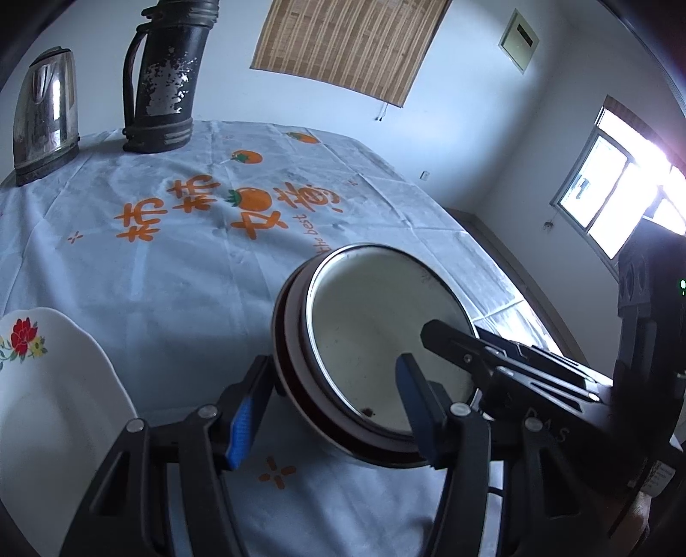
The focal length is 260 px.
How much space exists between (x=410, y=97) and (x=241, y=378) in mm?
2225

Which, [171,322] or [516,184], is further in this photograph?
[516,184]

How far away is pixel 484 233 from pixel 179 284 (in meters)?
3.495

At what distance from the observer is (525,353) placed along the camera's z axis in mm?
132

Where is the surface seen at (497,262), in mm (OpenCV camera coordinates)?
(1833, -353, 2542)

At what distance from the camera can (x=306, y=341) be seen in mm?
100

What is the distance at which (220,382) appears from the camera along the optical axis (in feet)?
0.463

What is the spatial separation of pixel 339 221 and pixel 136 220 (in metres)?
0.232

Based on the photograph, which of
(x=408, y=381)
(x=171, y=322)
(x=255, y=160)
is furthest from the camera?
(x=255, y=160)

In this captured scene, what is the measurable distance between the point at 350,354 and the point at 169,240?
0.186 meters

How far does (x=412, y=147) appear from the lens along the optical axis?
1.950 meters

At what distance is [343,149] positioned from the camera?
21.75 inches

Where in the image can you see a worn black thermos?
(167,81)

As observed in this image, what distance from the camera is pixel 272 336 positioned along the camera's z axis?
0.346 ft

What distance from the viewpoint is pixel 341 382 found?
14.7cm

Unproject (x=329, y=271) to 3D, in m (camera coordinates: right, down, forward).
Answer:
(-0.003, -0.012, 0.141)

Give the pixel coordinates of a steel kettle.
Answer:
(45, 111)

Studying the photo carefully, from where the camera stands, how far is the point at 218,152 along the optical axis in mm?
354

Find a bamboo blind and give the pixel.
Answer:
(347, 43)

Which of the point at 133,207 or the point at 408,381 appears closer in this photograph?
the point at 408,381
